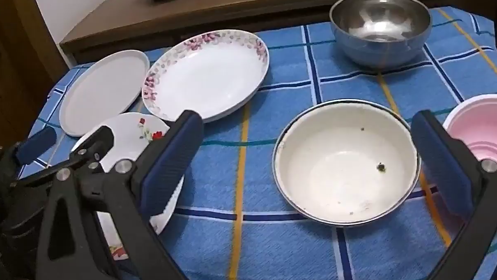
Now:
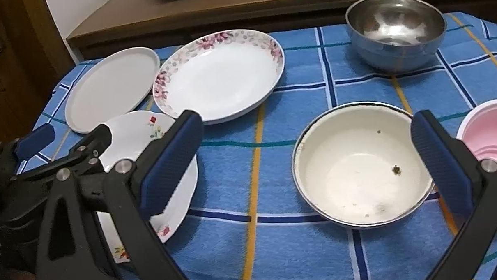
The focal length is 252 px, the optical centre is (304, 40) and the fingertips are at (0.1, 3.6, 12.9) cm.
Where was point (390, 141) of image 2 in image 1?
[374, 139]
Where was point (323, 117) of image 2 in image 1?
[304, 116]
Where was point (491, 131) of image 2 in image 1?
[478, 127]
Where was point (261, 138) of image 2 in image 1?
[246, 137]
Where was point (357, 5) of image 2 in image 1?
[342, 3]
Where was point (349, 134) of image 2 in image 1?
[332, 132]
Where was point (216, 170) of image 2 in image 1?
[203, 169]
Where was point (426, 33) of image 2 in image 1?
[412, 28]
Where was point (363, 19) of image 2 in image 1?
[348, 16]
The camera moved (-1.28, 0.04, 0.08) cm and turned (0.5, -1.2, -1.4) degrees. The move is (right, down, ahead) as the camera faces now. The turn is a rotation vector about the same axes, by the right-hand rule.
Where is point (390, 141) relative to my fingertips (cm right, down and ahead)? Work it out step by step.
Same point in image 1: (374, 139)
Lens distortion: too large to triangulate
Estimated depth ~ 20.4 cm
Right of the camera ~ 7.7 cm
Down from the camera ~ 9.1 cm
From the fingertips = (right, down, depth) - fingertips = (7.7, 9.1, 20.4) - (0.1, 3.6, 12.9) = (7.6, 5.5, 7.5) cm
Would the fingertips close on that exact spot? no
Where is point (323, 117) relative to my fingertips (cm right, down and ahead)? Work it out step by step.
Same point in image 1: (304, 116)
Lens distortion: small
Corrected for the turn = (304, 116) rotated by (-0.5, 1.2, 1.4) degrees = (307, 118)
Shift in x = 307 - 323 = -16 px
Pixels from centre = 307 - 304 = 3 px
Depth = (focal length * move right - pixels from centre * move ahead) / shift = (252 * (-1.28) - 3 * 0.08) / (-16) = (-322.56 - 0.24) / (-16) = -322.8 / (-16) = 20.2 cm
Right of the camera ~ 1.6 cm
Down from the camera ~ 6.4 cm
From the fingertips = (right, down, depth) - fingertips = (1.6, 6.4, 20.2) - (0.1, 3.6, 12.9) = (1.5, 2.8, 7.3) cm
Would the fingertips close on that exact spot? no
